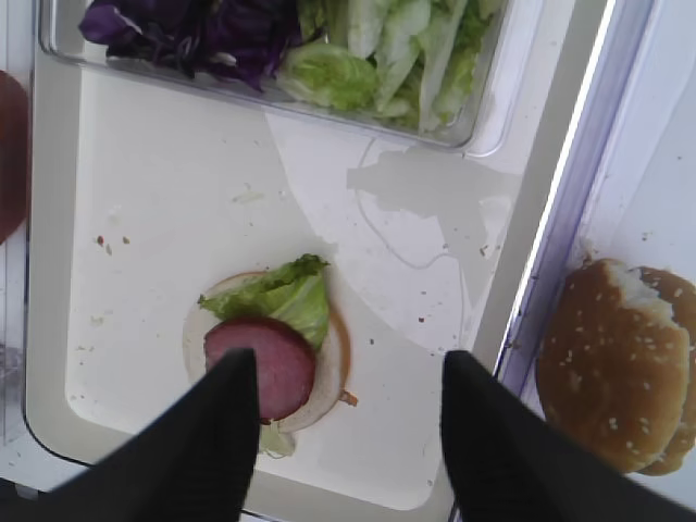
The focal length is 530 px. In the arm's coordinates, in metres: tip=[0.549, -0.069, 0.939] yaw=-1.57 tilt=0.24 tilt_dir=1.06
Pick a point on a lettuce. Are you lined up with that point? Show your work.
Lettuce: at (288, 294)
Where the gripper would land: (413, 229)
Error right in the image ≈ -0.057 m
Error up in the image ≈ -0.029 m
Image right, in the arm's axes = (cos(yaw), sin(yaw)) = (cos(-1.57), sin(-1.57)) = (0.001, -1.000)
Image up, in the arm's axes = (-sin(yaw), cos(yaw)) = (1.000, 0.001)
Move = error right × image right + error up × image up = -0.057 × (0.001, -1.000) + (-0.029) × (1.000, 0.001) = (-0.029, 0.057) m
Goal = tip + move = (0.549, -0.069) + (-0.029, 0.057) = (0.520, -0.012) m
Length of the move = √((-0.029)² + 0.057²) = 0.064 m
Lined up (within 0.02 m)? 0.064 ≥ 0.02, so no
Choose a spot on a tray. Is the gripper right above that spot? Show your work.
Tray: at (508, 38)
Where the gripper would land: (413, 229)
Error right in the image ≈ 0.039 m
Error up in the image ≈ 0.091 m
Image right, in the arm's axes = (cos(yaw), sin(yaw)) = (cos(-1.57), sin(-1.57)) = (0.001, -1.000)
Image up, in the arm's axes = (-sin(yaw), cos(yaw)) = (1.000, 0.001)
Move = error right × image right + error up × image up = 0.039 × (0.001, -1.000) + 0.091 × (1.000, 0.001) = (0.091, -0.039) m
Goal = tip + move = (0.549, -0.069) + (0.091, -0.039) = (0.640, -0.108) m
Length of the move = √(0.091² + (-0.039)²) = 0.099 m
Lined up (within 0.02 m)? 0.099 ≥ 0.02, so no
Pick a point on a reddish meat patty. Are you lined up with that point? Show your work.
Reddish meat patty: at (286, 364)
Where the gripper would land: (413, 229)
Error right in the image ≈ -0.057 m
Error up in the image ≈ -0.066 m
Image right, in the arm's axes = (cos(yaw), sin(yaw)) = (cos(-1.57), sin(-1.57)) = (0.001, -1.000)
Image up, in the arm's axes = (-sin(yaw), cos(yaw)) = (1.000, 0.001)
Move = error right × image right + error up × image up = -0.057 × (0.001, -1.000) + (-0.066) × (1.000, 0.001) = (-0.066, 0.057) m
Goal = tip + move = (0.549, -0.069) + (-0.066, 0.057) = (0.483, -0.012) m
Length of the move = √((-0.066)² + 0.057²) = 0.087 m
Lined up (within 0.02 m)? 0.087 ≥ 0.02, so no
